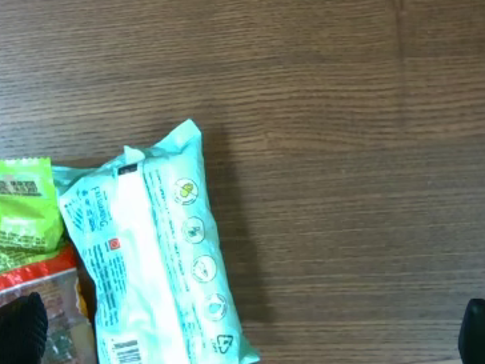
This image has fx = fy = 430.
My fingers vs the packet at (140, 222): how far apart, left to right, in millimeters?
left 54 mm
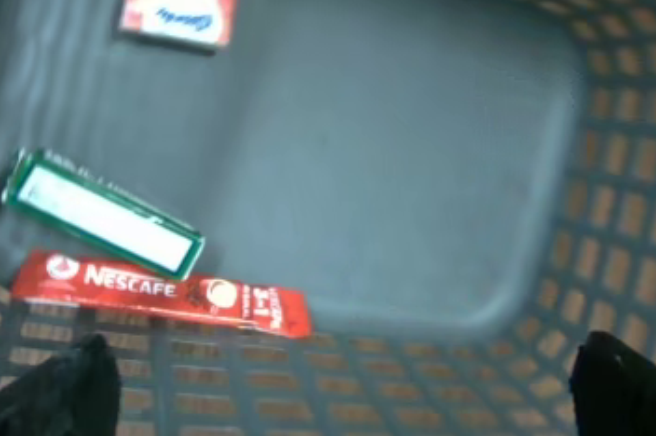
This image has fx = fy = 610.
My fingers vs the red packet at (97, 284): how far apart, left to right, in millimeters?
left 128 mm
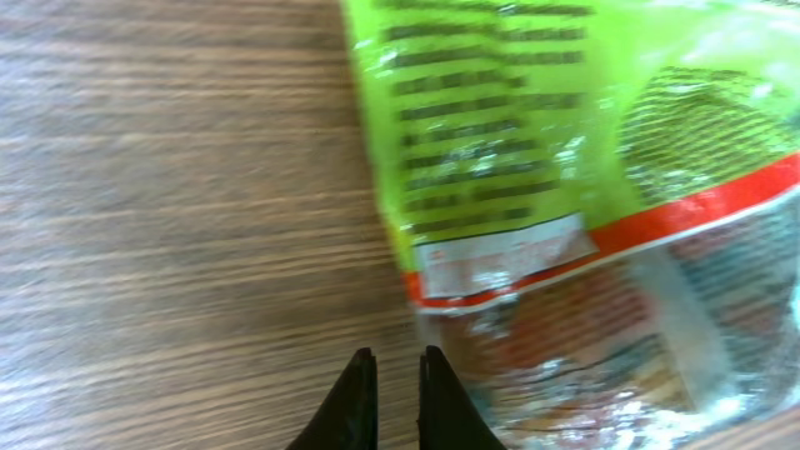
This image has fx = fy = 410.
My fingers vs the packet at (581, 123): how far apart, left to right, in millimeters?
right 45 mm
